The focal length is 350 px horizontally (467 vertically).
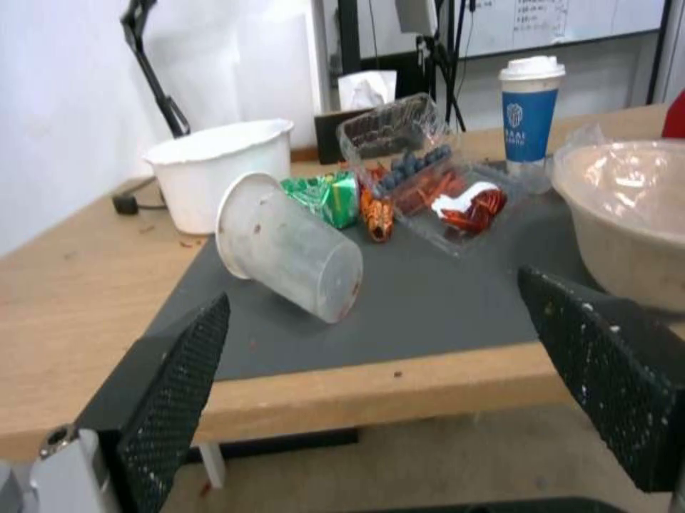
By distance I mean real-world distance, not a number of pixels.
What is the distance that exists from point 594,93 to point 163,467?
11.250ft

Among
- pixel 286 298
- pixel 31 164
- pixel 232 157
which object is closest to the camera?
pixel 286 298

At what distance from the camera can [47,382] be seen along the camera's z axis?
29.9 cm

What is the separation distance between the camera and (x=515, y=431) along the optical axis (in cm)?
114.4

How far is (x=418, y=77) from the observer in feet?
7.872

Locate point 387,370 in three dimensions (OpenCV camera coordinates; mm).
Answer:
(35, 62, 260)

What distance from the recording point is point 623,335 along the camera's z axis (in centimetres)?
7.9

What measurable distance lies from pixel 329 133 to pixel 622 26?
9.026 feet

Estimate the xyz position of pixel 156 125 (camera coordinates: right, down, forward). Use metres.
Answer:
(-0.441, -0.241, 0.827)

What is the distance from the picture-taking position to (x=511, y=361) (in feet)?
0.817

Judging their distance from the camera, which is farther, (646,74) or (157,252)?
(646,74)

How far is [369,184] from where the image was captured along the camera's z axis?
428 millimetres

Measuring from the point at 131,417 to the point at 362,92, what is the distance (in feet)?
2.462

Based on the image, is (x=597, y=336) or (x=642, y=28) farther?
(x=642, y=28)

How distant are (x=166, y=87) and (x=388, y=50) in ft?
6.551

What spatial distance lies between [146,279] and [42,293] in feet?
0.452

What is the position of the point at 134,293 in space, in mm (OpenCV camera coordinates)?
(-243, 30, 406)

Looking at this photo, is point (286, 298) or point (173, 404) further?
point (286, 298)

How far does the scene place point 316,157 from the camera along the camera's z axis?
0.797 meters

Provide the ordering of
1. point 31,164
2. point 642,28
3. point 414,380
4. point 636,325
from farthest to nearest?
1. point 642,28
2. point 31,164
3. point 414,380
4. point 636,325

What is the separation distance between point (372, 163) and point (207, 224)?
0.244m

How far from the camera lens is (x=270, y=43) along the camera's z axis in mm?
728

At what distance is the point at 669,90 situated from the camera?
8.015 ft
